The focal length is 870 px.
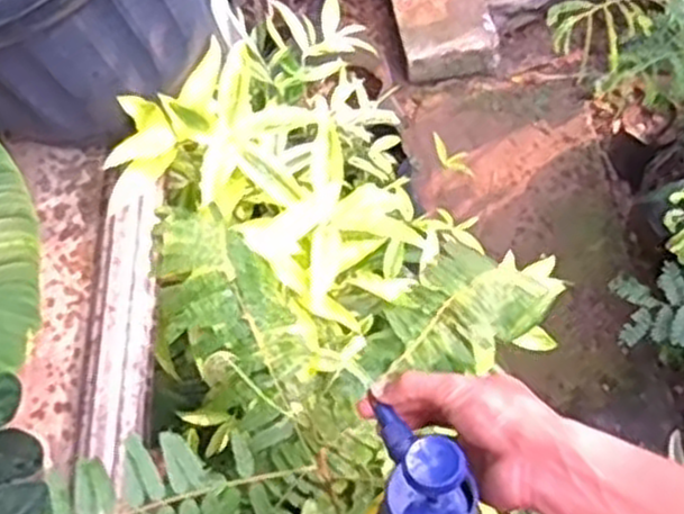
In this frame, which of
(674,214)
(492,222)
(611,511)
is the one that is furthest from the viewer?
(492,222)

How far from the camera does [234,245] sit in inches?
34.34

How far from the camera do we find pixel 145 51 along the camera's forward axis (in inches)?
31.41

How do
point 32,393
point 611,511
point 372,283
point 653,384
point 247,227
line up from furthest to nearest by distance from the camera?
point 653,384 → point 372,283 → point 247,227 → point 32,393 → point 611,511

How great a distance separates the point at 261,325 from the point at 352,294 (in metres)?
0.316

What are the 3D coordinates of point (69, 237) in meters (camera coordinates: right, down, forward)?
(-0.273, -0.020, 0.885)

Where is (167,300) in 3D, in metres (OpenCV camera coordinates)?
(-0.164, 0.041, 0.831)

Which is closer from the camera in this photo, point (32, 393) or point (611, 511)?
point (611, 511)

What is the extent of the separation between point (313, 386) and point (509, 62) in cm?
121.6

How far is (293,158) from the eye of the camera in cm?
99.8

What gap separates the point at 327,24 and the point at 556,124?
696 millimetres

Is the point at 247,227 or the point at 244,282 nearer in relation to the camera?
the point at 244,282

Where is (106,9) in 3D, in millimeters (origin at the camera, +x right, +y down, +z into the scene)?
(-198, -209, 735)

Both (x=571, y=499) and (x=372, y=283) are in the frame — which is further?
(x=372, y=283)

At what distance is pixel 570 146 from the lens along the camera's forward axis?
5.448 ft

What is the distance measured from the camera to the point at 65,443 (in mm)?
794

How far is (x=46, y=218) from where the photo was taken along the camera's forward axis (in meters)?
0.892

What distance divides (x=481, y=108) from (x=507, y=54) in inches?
6.00

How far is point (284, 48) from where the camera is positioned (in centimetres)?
117.1

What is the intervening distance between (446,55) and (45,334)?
44.99 inches

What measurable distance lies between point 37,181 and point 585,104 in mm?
1140

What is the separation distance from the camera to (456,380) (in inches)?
20.77

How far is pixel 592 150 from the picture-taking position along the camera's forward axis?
1644mm
